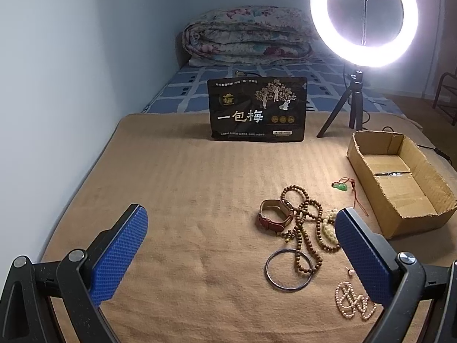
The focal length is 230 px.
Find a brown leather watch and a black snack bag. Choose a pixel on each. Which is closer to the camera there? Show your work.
Brown leather watch: pixel (276, 204), depth ~ 39.8 cm
Black snack bag: pixel (249, 108), depth ~ 55.9 cm
Comparison: 39.8 < 55.9
Closer: brown leather watch
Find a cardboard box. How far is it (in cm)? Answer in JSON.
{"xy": [410, 197], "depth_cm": 37.6}
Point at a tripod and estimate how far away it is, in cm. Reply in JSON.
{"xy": [354, 90], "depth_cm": 49.9}
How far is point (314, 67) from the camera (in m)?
1.213
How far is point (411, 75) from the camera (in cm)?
167.4
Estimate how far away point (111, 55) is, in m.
0.564
